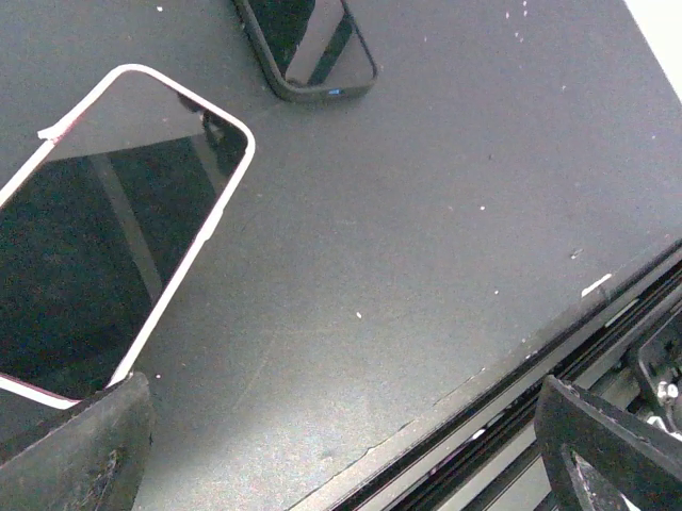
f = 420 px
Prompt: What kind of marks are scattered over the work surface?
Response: small pale specks and scuffs

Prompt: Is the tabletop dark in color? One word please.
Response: Yes

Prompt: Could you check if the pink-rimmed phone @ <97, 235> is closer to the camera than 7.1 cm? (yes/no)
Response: no

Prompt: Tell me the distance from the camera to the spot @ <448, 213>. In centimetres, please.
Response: About 28.0 cm.

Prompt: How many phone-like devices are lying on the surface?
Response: There are two phone-like devices on the surface.

